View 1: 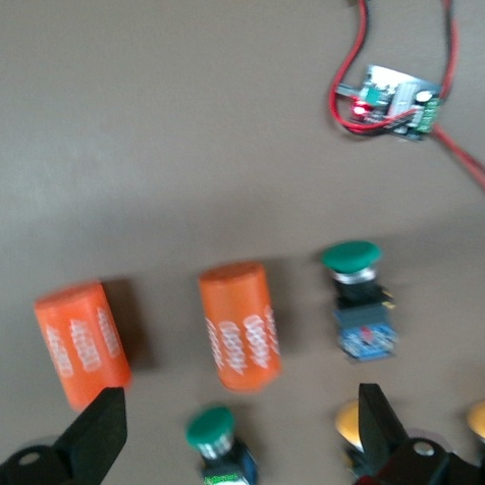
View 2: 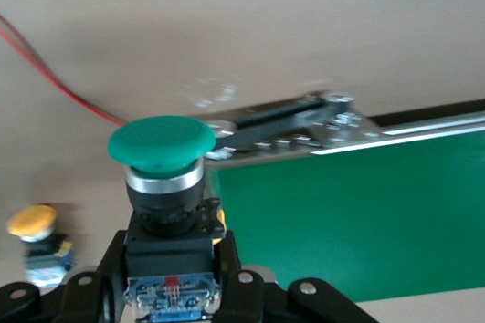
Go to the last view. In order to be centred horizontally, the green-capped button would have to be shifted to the right.
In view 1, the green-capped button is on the right.
